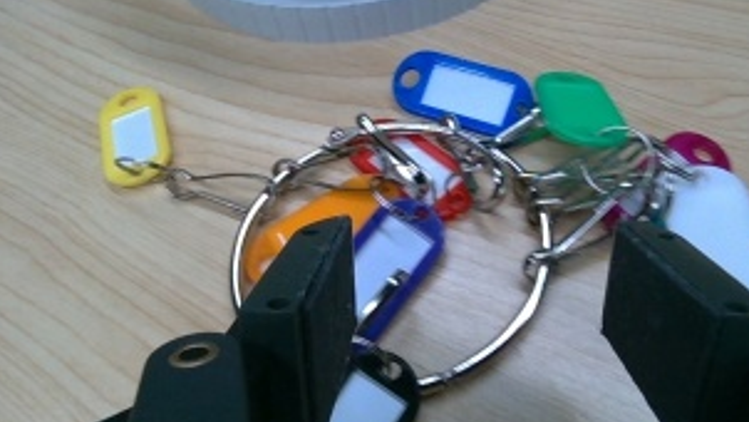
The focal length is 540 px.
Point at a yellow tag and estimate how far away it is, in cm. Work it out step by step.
Position in the image: (135, 135)
Edge pixels: (103, 139), (167, 134)
Size in the image = sqrt((167 - 103)^2 + (139 - 134)^2) = 64 px
Physical size: about 2.2 cm
Depth = focal length * physical size / size in the image = 540 * 2.2 / 64 = 18.6 cm
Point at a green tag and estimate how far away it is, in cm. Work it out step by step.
Position in the image: (579, 110)
Edge pixels: (541, 110), (618, 110)
Size in the image = 618 - 541 = 77 px
Physical size: about 2.3 cm
Depth = focal length * physical size / size in the image = 540 * 2.3 / 77 = 16.1 cm
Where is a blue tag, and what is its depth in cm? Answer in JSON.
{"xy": [445, 85], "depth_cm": 17.7}
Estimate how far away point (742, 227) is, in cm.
13.3
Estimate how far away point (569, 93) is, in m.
0.16
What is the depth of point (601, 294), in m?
0.14
